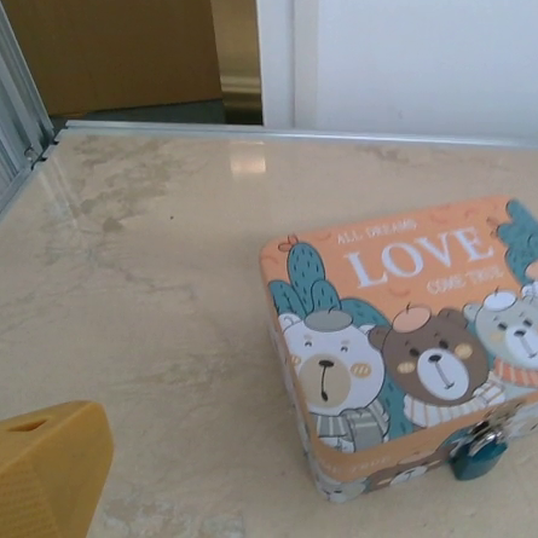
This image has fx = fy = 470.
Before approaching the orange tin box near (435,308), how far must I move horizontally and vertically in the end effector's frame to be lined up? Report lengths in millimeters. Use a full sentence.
Aligning the claw with the orange tin box near (435,308) in gripper coordinates takes 51 millimetres to the right and 64 millimetres down.
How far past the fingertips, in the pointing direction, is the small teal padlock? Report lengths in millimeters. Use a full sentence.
The forward distance from the fingertips along the tool axis to the small teal padlock is 98 millimetres.
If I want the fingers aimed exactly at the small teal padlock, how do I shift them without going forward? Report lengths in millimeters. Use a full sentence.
Getting the TCP in line with the small teal padlock takes 73 millimetres to the right and 129 millimetres down.
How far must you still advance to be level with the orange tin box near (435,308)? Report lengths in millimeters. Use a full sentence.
The orange tin box lies ahead of the gripper tips, along the gripper axis, by 135 millimetres.
